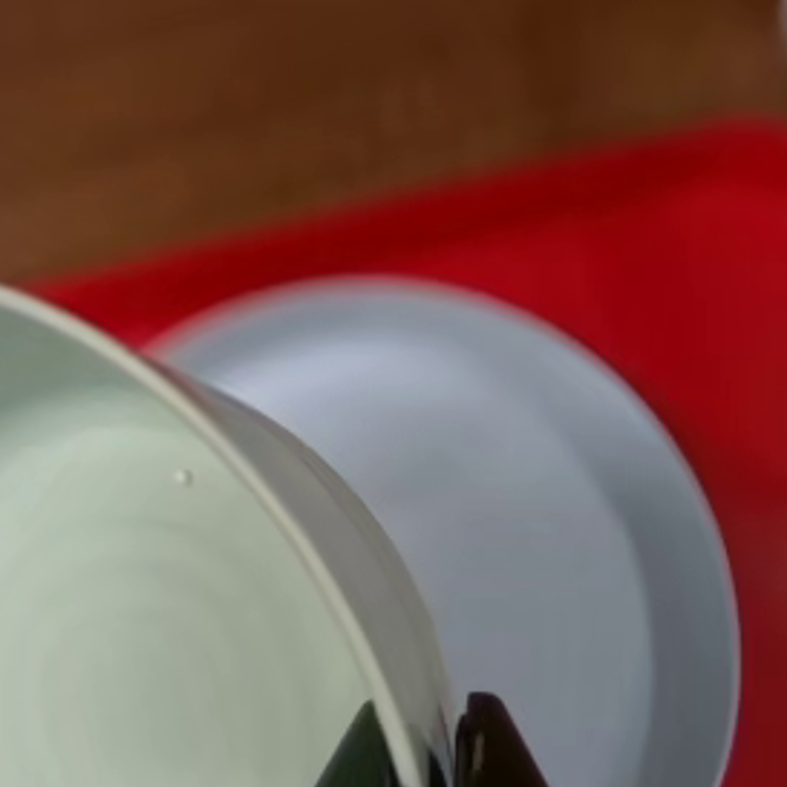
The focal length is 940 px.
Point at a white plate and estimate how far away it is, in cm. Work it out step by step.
Location: (511, 465)
Edge pixels: (321, 282), (726, 766)
Apparent size = √((726 - 321)² + (766 - 282)²) = 631 px
Physical size ≈ 16.8 cm
Distance = focal length · physical size / apparent size = 940 · 16.8 / 631 = 25.0 cm
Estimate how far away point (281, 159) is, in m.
0.29
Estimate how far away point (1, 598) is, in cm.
12.4
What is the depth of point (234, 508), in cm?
11.9
